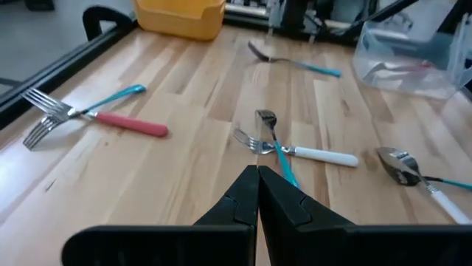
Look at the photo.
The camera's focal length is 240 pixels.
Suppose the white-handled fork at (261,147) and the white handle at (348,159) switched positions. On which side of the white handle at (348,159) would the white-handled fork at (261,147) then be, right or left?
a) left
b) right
b)
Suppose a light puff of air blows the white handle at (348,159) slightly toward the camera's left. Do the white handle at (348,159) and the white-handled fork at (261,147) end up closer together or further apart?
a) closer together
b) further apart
a)
